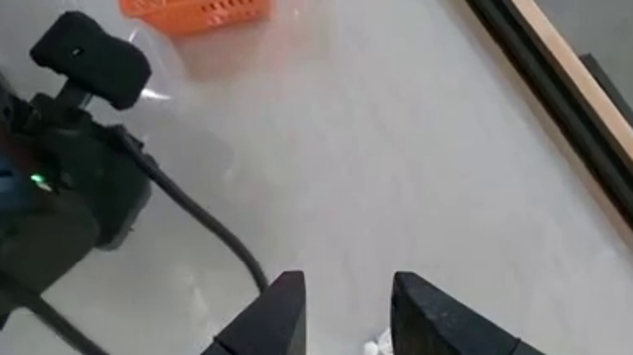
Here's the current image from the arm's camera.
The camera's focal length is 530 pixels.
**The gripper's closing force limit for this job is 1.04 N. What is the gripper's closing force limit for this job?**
The closing force limit is 1.04 N.

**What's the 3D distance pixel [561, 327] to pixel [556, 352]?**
~1.7 cm

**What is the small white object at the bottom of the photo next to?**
The right gripper finger

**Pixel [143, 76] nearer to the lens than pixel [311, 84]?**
Yes

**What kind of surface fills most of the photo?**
A smooth, pale grey-white surface

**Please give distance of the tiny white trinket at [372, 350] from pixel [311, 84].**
Roughly 20.4 cm in a straight line.

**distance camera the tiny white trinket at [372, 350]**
Close to 35.7 cm.

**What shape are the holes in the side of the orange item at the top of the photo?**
Small, elongated slots

